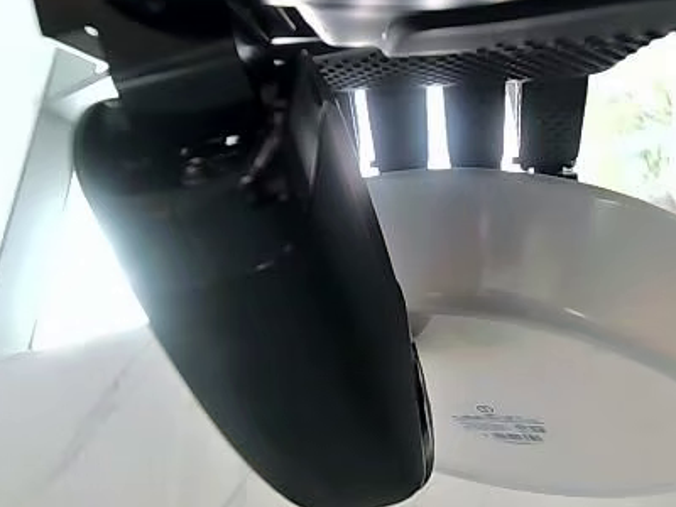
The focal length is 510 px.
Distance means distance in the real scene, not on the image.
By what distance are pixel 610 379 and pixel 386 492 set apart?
81mm

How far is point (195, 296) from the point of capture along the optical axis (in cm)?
6.5

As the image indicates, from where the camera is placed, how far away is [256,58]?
0.193ft

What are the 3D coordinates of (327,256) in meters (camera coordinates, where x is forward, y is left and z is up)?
(0.066, 0.001, 0.000)

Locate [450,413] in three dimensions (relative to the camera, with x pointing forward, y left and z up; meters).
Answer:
(0.184, -0.041, -0.058)

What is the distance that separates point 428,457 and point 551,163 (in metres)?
0.093

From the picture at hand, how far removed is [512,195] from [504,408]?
0.260 ft

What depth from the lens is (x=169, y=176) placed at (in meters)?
0.058

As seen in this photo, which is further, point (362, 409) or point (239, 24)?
point (362, 409)

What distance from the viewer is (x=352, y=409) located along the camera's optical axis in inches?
3.09

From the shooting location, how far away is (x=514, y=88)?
133 millimetres

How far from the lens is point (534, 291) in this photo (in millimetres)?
127

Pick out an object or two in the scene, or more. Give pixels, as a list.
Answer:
- plate (578, 365)

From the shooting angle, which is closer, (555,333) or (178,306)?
(178,306)

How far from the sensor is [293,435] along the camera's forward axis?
7.9 cm

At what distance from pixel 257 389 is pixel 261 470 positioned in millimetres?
19

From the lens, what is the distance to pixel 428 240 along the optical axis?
137mm

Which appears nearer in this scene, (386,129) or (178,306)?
(178,306)
